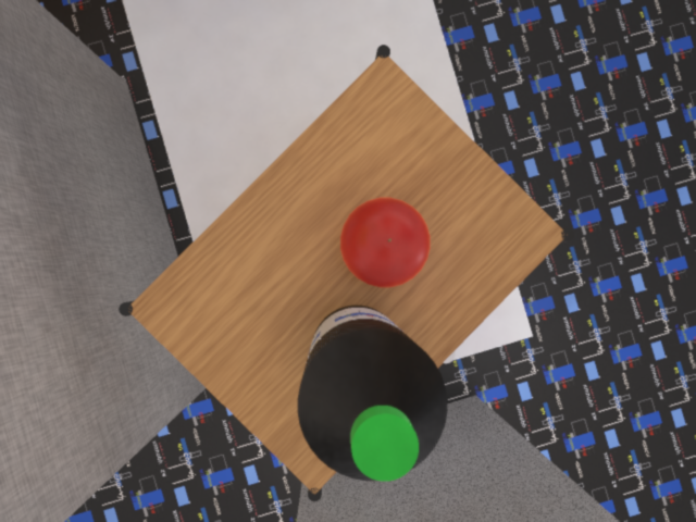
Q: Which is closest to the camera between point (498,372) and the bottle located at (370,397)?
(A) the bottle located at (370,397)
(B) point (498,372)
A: (A)
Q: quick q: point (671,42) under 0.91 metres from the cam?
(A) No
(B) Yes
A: (A)
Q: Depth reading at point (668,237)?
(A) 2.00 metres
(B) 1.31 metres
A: (A)
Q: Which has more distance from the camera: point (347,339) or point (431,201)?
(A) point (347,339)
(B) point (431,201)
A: (B)
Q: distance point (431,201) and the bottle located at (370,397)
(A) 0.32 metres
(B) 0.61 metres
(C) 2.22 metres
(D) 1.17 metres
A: (A)
